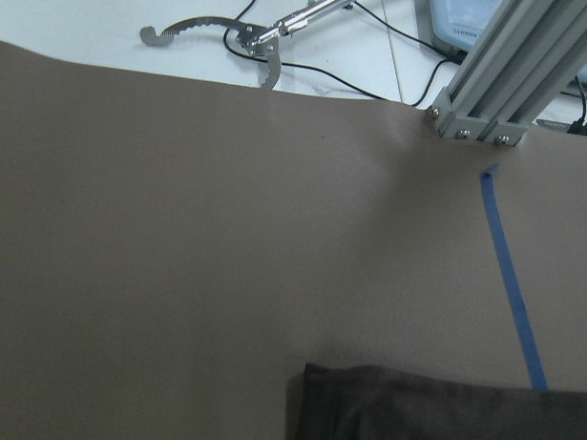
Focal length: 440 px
Estimate the distance that separates point (203, 261) and point (360, 13). (Unit: mm)
Answer: About 469 mm
Estimate the distance that separates point (305, 107) and point (243, 150). (Unit: mm)
Answer: About 65 mm
Estimate the distance that separates point (439, 300) and point (558, 74). (Unit: mm)
Answer: About 167 mm
Find the depth of point (425, 235). (Unit: mm)
Answer: About 293 mm
What's the camera's distance to point (243, 150)? (Unit: mm)
Answer: About 300 mm
Which is nearest the camera out of point (203, 261) and point (305, 107)?
Answer: Point (203, 261)
Tell me how far into the scene point (360, 13) sits, measured from the camera. (Unit: mm)
Answer: About 589 mm
